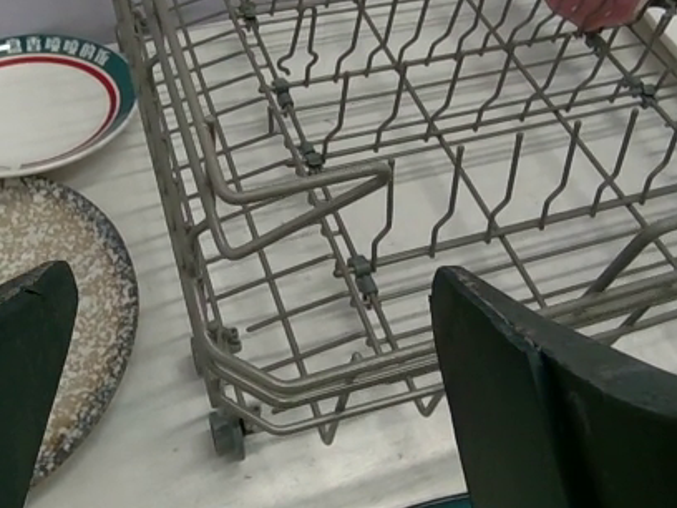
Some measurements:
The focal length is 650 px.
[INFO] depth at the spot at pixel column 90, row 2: 22.5in.
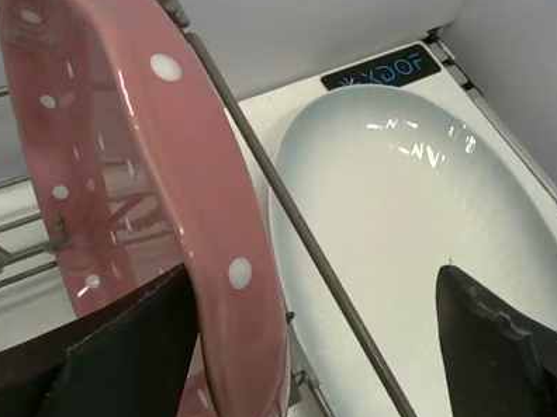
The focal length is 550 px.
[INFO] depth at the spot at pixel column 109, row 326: 3.9in.
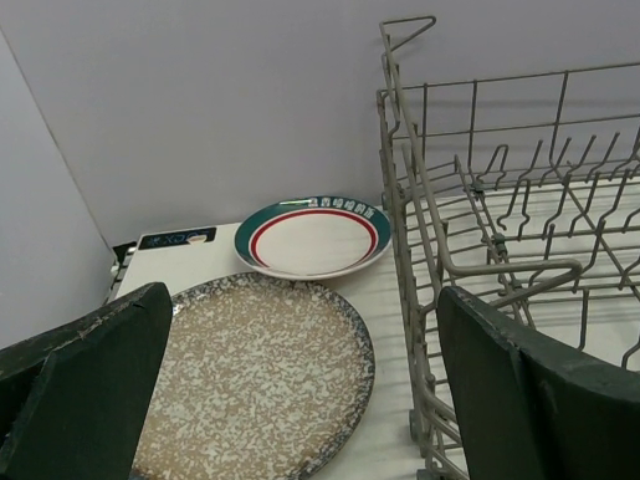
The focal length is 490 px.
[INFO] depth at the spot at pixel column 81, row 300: 24.3in.
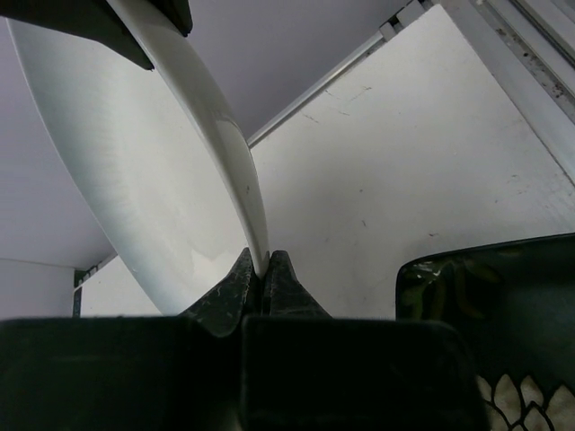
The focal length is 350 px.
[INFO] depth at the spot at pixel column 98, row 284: 22.7in.
